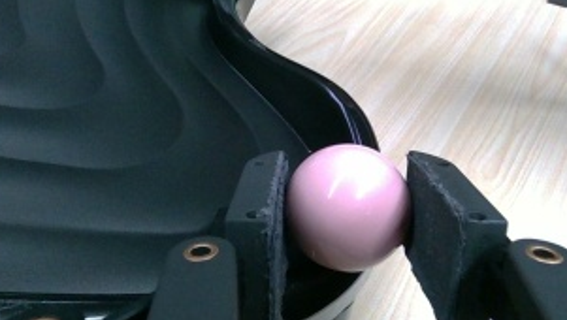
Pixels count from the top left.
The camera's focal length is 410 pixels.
the surface at 379,140 camera distance:
11.5 inches
straight-line distance the surface at 500,270 to the surface at 417,68:
11.8 inches
the surface at 498,147 range from camera:
11.2 inches
distance from the surface at 498,147 to the surface at 379,140:
3.4 inches
distance from camera to the surface at 375,121:
11.9 inches
